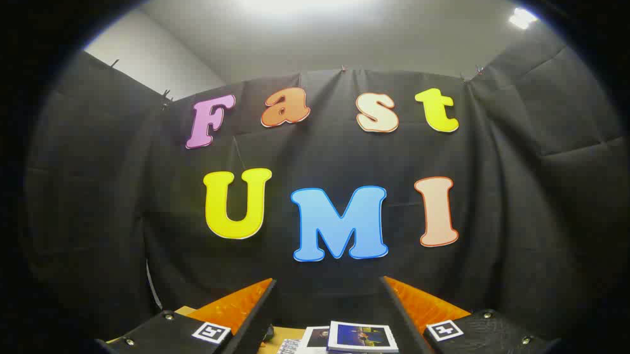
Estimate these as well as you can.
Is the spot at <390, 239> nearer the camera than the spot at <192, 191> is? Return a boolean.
True
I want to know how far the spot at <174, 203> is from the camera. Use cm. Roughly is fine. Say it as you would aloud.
Eighty-eight centimetres
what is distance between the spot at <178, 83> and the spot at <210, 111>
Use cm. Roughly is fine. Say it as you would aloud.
One hundred fifteen centimetres
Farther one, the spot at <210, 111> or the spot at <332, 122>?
The spot at <210, 111>
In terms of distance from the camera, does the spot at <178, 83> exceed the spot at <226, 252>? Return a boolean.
True
